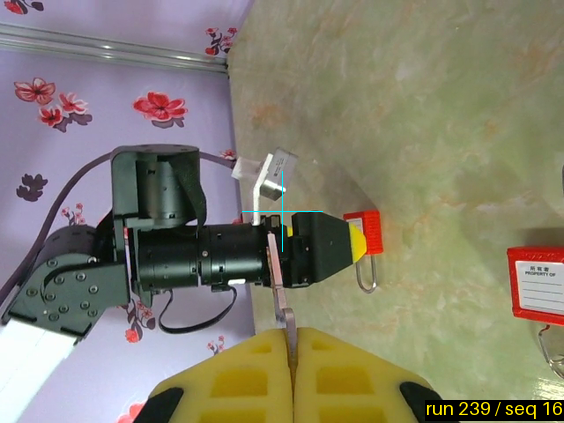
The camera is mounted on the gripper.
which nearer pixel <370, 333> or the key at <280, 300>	the key at <280, 300>
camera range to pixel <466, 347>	275 millimetres
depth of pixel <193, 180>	270 millimetres
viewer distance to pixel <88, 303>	252 millimetres
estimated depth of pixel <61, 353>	259 millimetres
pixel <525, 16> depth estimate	225 millimetres
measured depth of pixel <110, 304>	258 millimetres
